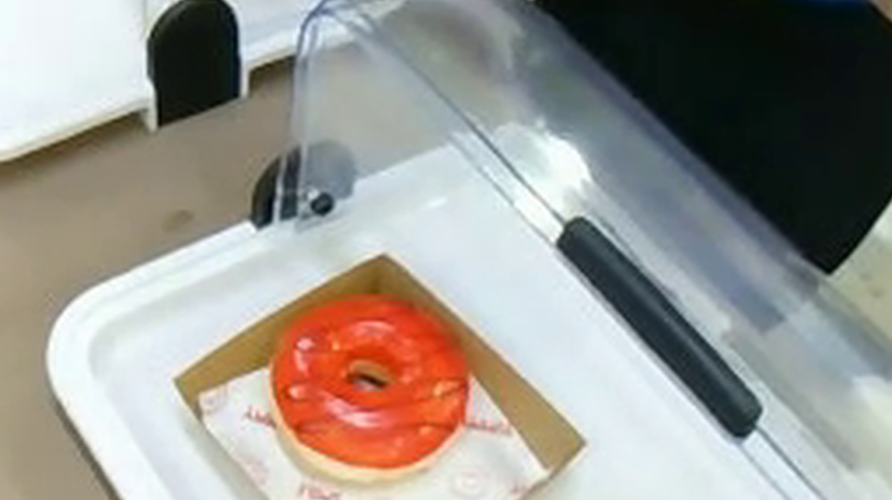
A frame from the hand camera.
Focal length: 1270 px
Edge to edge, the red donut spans 8.7 cm.
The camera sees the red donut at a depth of 57.0 cm.
